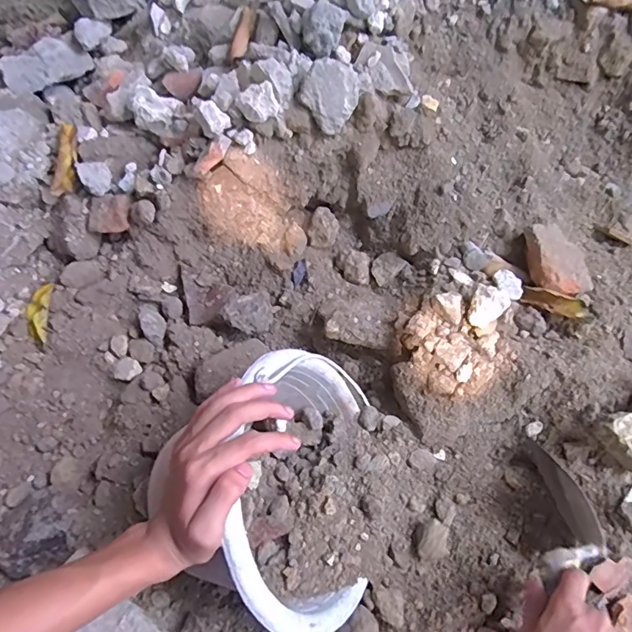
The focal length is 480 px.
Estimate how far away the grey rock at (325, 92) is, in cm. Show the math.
Endpoints: (351, 67), (317, 124)
Real size ≈ 8.2 cm
Size in the image = √((351 − 317)² + (124 − 67)²) = 66 px
Distance from the camera = focal length × real size / size in the image = 480 × 8.2 / 66 = 59.6 cm
